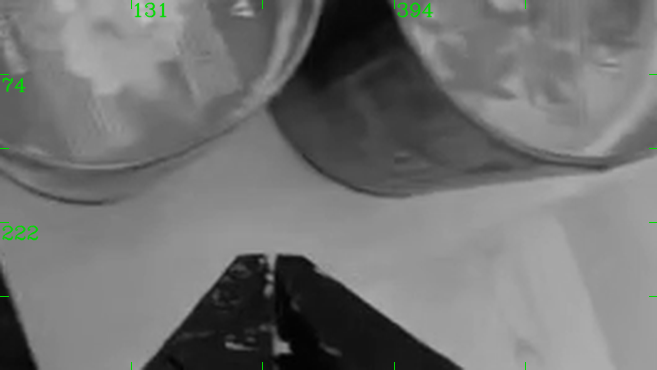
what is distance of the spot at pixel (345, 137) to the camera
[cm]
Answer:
19.6
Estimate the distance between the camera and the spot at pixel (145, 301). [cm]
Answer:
21.1
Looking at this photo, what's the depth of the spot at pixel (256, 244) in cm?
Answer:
22.2
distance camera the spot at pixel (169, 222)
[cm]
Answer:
21.4
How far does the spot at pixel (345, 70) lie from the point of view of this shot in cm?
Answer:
17.5
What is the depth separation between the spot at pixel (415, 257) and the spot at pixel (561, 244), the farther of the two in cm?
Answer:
18.5
